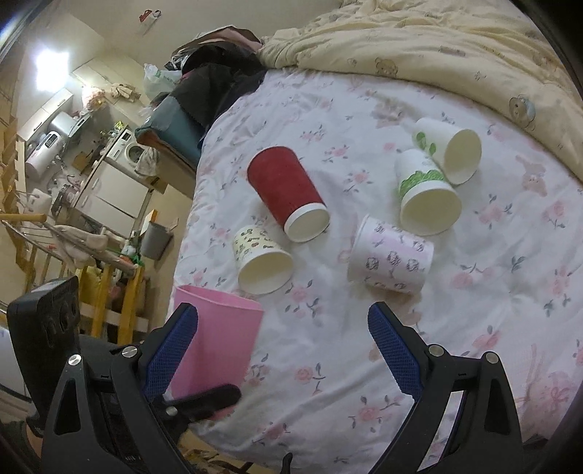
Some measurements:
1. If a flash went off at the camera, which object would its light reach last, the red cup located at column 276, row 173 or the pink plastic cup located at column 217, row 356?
the red cup
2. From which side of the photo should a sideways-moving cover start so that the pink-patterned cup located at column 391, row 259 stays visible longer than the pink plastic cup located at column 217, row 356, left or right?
left
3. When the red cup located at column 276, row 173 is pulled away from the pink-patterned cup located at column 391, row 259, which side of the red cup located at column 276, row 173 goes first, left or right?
left
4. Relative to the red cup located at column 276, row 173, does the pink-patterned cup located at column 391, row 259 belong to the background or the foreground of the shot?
the foreground
